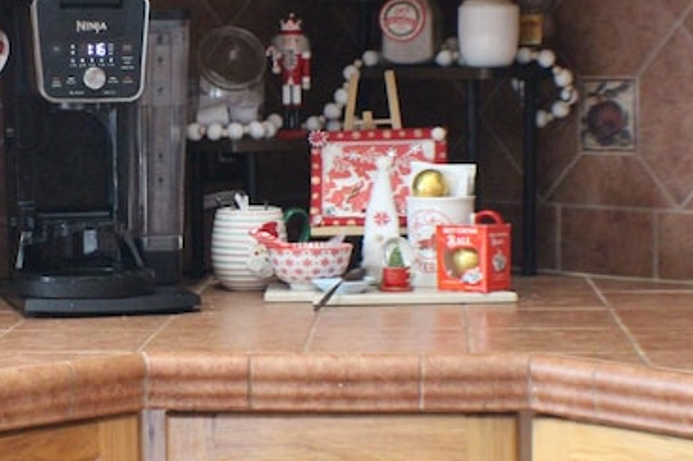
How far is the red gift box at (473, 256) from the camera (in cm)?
232.2
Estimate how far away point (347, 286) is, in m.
2.326
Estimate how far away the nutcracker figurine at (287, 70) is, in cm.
262.9
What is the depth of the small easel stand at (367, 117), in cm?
258.1
